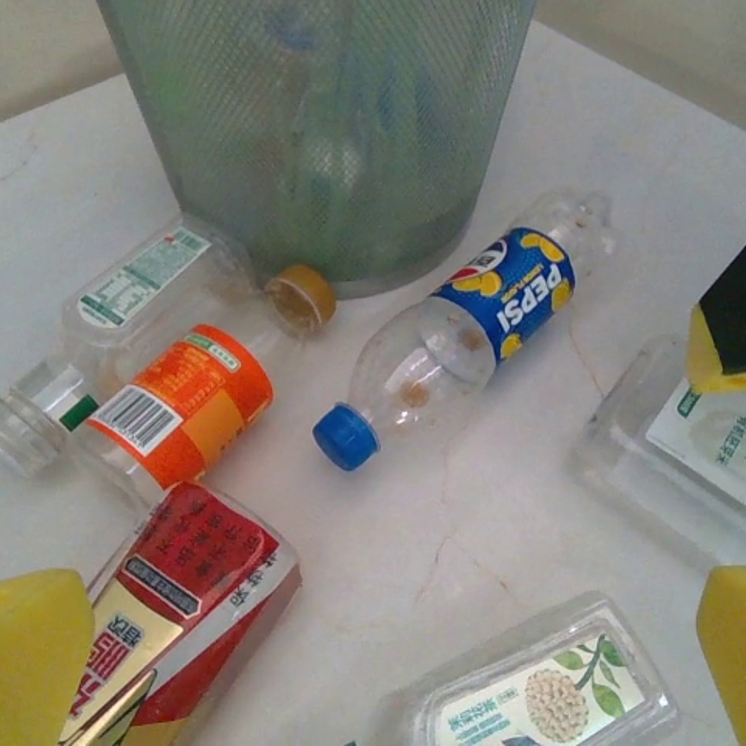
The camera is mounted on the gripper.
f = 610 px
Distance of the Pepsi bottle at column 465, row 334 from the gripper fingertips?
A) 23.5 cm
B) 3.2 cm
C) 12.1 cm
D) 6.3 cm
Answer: A
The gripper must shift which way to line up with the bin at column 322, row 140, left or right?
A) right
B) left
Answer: B
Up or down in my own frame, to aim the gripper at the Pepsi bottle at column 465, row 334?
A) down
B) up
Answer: A
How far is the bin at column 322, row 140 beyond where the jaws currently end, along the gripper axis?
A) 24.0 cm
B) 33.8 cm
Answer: A
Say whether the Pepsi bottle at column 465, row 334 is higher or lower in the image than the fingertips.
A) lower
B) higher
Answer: B
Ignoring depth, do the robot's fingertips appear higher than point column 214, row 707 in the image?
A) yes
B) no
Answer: A
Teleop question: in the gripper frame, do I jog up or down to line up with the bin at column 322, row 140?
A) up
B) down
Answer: A
